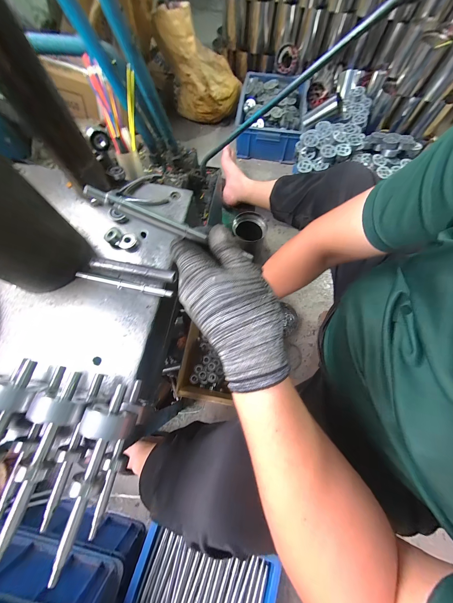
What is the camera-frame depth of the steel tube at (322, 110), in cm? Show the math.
Opposite edges: (302, 127), (342, 101)
Physical span across the line of sight ≈ 19.3 cm
Span in pixels = √((342 - 302)² + (127 - 101)²) = 48 px
Focal length ≈ 220 px
Depth = focal length · physical span / span in pixels = 220 · 19.3 / 48 = 88.5 cm
